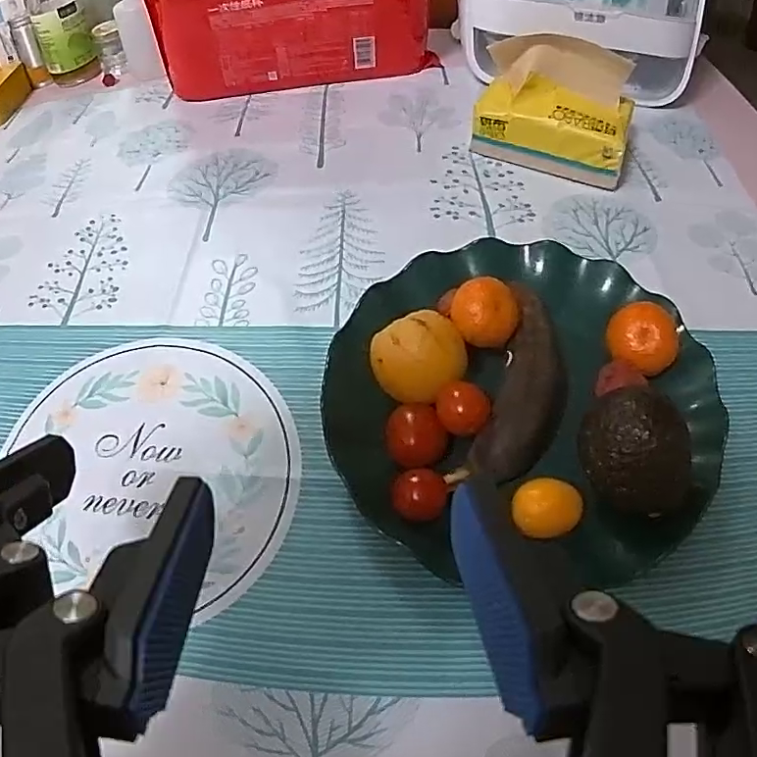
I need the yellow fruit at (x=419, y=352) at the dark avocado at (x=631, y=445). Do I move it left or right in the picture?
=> right
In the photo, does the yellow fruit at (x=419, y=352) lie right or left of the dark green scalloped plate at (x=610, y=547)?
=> left
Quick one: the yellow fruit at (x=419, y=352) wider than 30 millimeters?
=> yes
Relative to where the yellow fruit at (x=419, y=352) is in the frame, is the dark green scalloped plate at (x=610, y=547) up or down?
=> down
